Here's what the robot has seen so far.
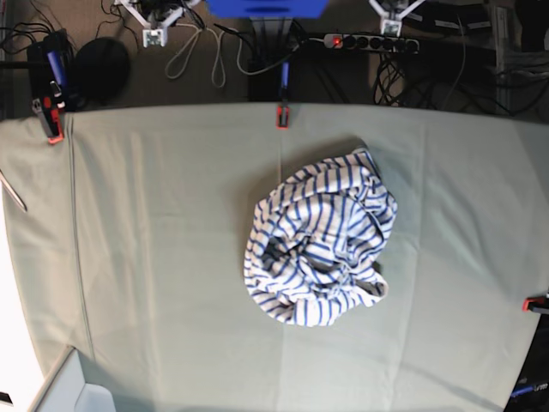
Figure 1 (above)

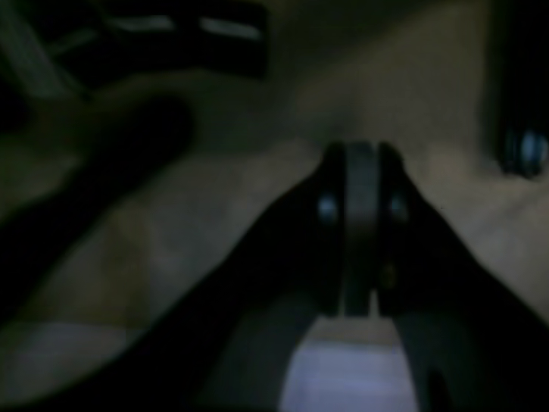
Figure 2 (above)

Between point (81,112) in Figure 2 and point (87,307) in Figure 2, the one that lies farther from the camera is point (87,307) in Figure 2.
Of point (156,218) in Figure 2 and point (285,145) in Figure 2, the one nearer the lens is point (285,145) in Figure 2.
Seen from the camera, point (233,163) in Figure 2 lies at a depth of 860 mm.
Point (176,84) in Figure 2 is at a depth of 782 mm.
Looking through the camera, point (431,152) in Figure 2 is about 726 mm away.
